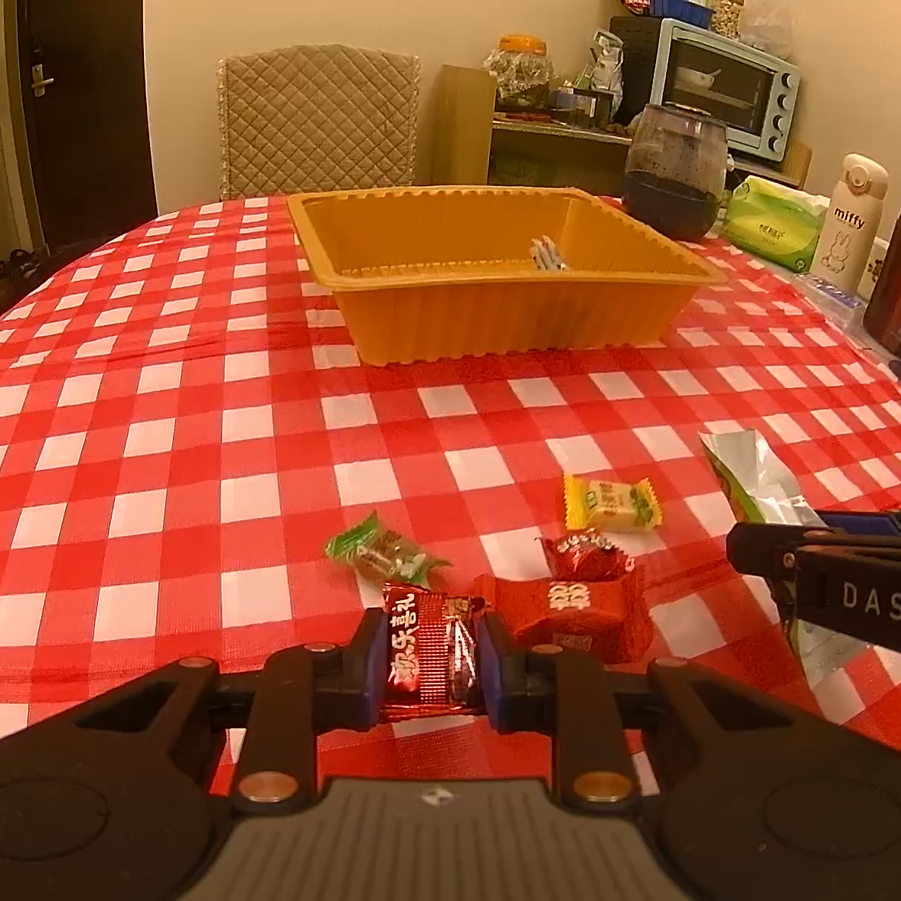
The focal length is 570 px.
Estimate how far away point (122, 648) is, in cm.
19.0
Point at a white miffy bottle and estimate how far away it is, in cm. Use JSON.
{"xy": [850, 222], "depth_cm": 47.7}
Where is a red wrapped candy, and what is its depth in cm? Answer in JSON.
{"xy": [585, 553], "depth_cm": 21.5}
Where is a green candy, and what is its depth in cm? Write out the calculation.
Pixel: (383, 553)
Endpoints: (370, 580), (401, 535)
Span in the image = √((401 - 370)² + (580 - 535)²) = 55 px
Physical span ≈ 2.2 cm
Distance = focal length × physical span / span in the image = 570 × 2.2 / 55 = 22.8 cm
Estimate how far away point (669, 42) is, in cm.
93.1
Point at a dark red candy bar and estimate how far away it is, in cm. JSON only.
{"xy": [426, 655], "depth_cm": 13.7}
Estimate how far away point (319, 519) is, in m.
0.25
